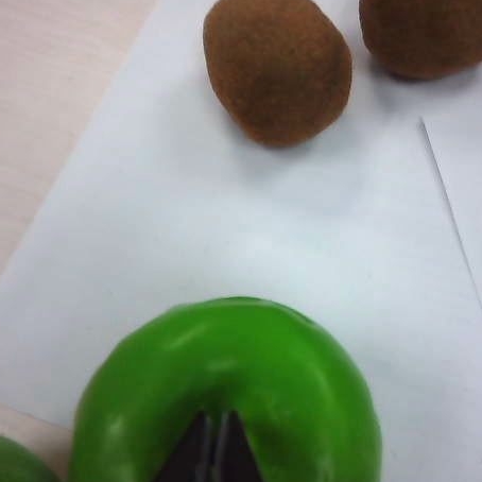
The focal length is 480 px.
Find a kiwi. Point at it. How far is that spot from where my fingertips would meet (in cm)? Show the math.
Where the fingertips would meet: pixel (215, 418), depth ≈ 9.6 cm
Kiwi: pixel (277, 56), depth ≈ 18.4 cm
Ahead = object depth − fingertip depth = 18.4 − 9.6 = 8.8 cm
Right of the fingertips ≈ 1.5 cm
Down from the fingertips ≈ -10.3 cm
Distance = √(ahead² + right² + down²) = √(8.8² + 1.5² + (-10.3)²) = 13.6 cm
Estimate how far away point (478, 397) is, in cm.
17.5
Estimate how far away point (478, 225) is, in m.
0.20
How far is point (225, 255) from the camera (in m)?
0.20
